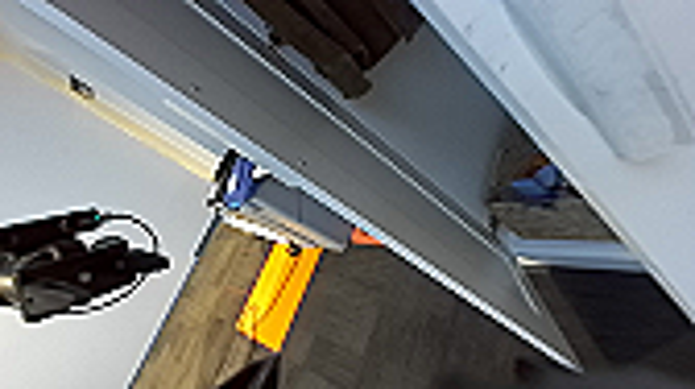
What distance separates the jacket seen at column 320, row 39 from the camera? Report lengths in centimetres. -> 61.7 cm
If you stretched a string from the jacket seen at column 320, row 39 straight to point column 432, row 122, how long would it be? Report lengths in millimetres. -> 484 mm
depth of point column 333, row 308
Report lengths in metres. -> 1.707 m
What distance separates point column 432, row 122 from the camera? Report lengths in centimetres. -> 99.8 cm
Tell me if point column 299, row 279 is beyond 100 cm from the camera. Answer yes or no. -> Yes
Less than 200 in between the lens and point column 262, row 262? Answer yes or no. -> Yes
